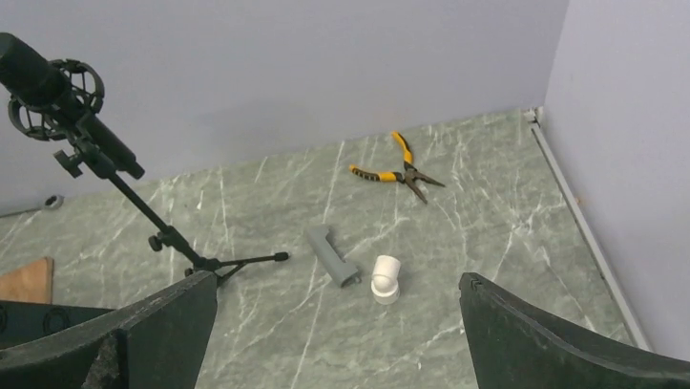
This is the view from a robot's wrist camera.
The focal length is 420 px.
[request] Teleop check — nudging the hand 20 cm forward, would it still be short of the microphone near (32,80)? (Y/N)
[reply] Y.
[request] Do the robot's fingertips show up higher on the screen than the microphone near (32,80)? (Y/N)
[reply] N.
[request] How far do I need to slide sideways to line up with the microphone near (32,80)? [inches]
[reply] Left by 11.5 in.
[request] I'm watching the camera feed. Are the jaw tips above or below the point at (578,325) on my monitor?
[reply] Above.
